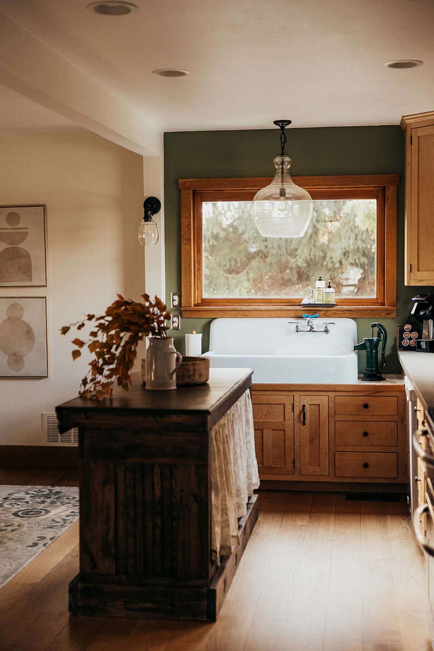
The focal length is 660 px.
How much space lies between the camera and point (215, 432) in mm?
2613

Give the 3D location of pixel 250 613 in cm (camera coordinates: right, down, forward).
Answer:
(13, 114, 260)

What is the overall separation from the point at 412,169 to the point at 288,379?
60.8 inches

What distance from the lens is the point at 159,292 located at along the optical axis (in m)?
4.73

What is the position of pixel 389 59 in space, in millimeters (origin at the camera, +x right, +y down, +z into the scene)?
(823, -1267, 3123)

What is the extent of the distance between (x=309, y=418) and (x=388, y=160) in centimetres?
188

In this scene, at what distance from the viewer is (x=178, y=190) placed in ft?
15.8

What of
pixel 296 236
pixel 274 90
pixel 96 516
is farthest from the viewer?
pixel 296 236

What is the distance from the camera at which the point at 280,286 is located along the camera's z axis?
15.8ft

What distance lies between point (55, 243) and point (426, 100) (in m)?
2.76

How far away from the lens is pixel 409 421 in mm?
3529

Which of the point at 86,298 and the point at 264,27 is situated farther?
the point at 86,298

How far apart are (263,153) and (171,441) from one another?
284 cm

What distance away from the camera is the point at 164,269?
4.84 m

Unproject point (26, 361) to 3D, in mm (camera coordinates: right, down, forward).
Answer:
(-1449, 273, 4977)

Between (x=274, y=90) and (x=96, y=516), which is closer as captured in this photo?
(x=96, y=516)

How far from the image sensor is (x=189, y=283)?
4.81 meters

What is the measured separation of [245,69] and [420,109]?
4.74 ft

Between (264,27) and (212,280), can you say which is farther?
(212,280)

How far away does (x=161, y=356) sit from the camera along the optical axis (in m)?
2.68

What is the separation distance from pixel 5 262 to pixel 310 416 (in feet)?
8.41

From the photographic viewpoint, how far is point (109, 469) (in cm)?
250

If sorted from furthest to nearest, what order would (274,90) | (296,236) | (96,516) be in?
(296,236) → (274,90) → (96,516)
